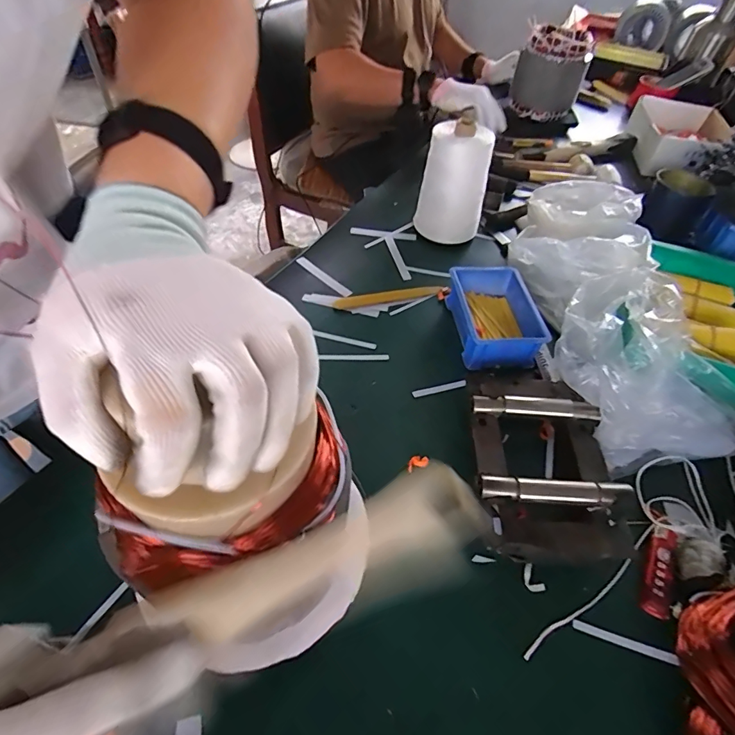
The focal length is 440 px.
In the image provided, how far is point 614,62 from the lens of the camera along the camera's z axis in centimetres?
117.4

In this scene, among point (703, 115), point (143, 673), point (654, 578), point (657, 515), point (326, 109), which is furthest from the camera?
point (326, 109)

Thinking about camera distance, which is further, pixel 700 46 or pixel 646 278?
pixel 700 46

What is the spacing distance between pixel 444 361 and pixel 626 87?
1100 mm

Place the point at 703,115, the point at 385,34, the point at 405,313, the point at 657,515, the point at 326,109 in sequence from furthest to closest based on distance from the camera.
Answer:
the point at 326,109
the point at 385,34
the point at 703,115
the point at 405,313
the point at 657,515

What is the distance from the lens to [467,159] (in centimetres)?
63.9

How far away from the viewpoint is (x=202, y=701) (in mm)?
319

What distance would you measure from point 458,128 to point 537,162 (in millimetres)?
335

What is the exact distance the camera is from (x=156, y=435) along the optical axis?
162 millimetres

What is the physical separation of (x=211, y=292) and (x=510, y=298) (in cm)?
49.7

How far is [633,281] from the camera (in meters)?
0.472

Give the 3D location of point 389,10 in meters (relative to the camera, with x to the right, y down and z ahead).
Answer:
(0.052, -0.835, 1.025)

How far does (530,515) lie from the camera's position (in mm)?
399

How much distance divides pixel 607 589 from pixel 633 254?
0.349 meters

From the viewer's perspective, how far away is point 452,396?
501 millimetres

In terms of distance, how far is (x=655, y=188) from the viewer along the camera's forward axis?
75.7 centimetres

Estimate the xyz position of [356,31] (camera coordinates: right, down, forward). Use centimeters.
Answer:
(-2.4, -72.5, 94.5)

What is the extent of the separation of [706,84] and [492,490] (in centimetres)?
131.5

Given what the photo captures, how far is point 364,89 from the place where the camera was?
3.184 ft

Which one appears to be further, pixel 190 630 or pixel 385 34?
pixel 385 34

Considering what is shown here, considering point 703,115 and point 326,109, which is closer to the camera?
point 703,115

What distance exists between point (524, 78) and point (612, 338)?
91.0 cm

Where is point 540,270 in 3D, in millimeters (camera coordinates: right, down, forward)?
(233, -131, 592)
